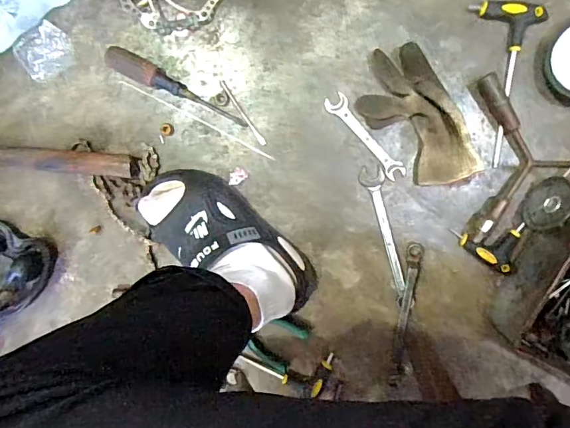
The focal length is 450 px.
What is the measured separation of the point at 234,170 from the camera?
2.134 feet

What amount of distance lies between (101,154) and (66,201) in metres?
0.088

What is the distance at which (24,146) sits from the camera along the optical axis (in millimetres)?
675

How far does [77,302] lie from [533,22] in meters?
0.771

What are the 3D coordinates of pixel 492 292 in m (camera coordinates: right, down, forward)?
(0.296, 0.111, 0.636)

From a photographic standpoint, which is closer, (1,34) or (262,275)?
(262,275)

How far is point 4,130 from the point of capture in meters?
0.671

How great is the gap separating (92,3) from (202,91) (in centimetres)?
19.8

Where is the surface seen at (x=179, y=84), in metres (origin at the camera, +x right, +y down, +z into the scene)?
(-0.150, -0.184, 0.633)

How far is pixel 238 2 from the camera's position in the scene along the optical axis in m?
0.612

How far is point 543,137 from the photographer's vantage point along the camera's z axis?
1.989ft

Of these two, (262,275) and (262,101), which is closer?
(262,275)

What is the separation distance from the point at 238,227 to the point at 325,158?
6.30 inches

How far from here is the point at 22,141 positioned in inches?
26.55

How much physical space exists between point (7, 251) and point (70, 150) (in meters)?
0.184

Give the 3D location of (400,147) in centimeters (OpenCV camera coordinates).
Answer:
(16.2, -9.4, 62.5)

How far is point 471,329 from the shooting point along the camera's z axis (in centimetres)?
65.6

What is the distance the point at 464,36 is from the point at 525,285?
337 mm

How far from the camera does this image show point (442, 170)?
608 millimetres

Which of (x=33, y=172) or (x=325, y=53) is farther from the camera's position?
(x=33, y=172)

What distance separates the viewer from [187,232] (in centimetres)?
59.2
